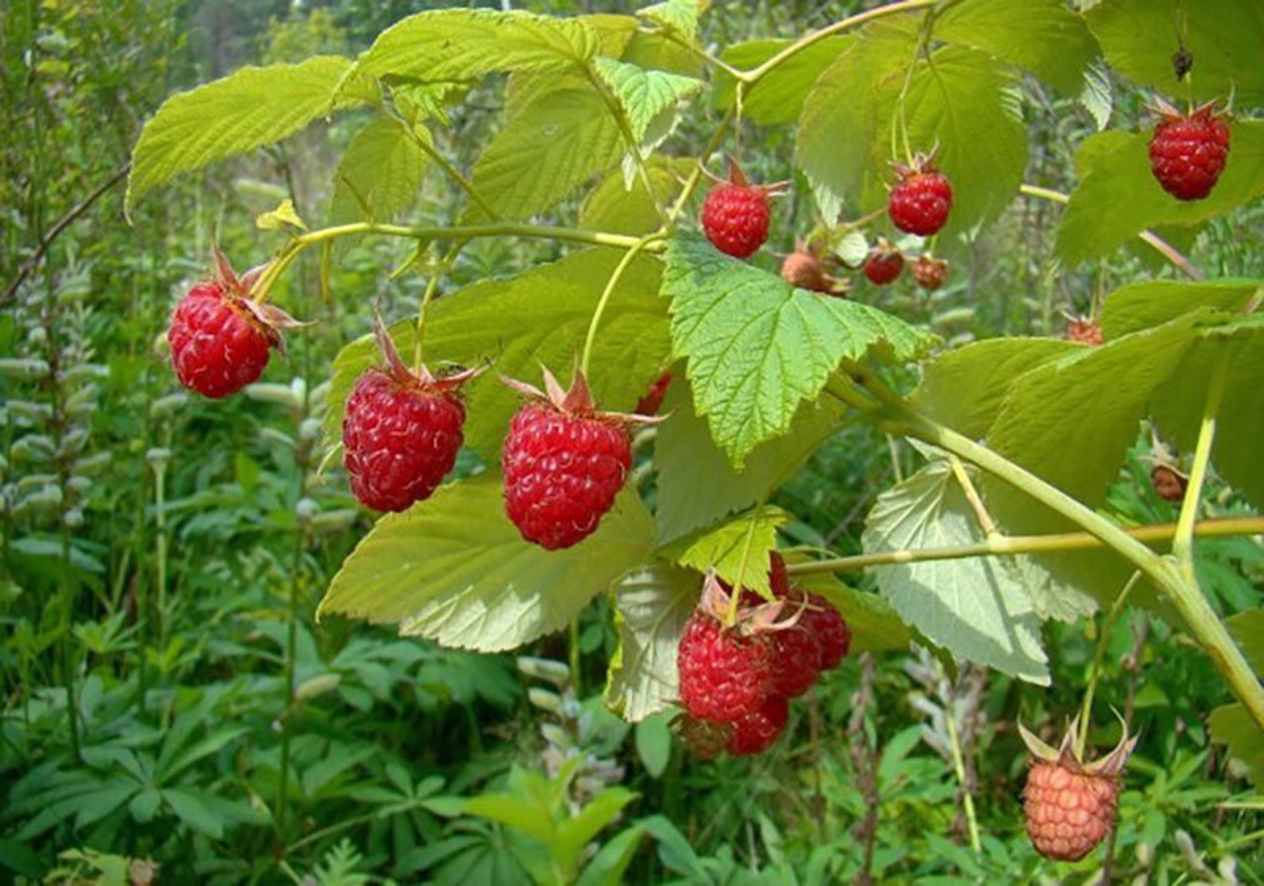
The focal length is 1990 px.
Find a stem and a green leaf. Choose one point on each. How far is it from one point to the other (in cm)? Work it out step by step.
Stem: at (1200, 466), depth ≈ 28.1 cm
Green leaf: at (531, 338), depth ≈ 29.4 cm
Gap across the image ≈ 9.7 cm
Depth gap = 29.4 − 28.1 = 1.3 cm
Straight-line distance = √(gap across the image² + depth gap²) = √(9.7² + 1.3²) = 9.8 cm
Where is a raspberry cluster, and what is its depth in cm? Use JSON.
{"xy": [752, 664], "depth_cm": 27.9}
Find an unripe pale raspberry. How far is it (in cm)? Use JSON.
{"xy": [1068, 809], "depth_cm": 30.2}
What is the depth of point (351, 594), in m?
0.311
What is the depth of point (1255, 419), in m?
0.324
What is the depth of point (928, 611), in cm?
31.4
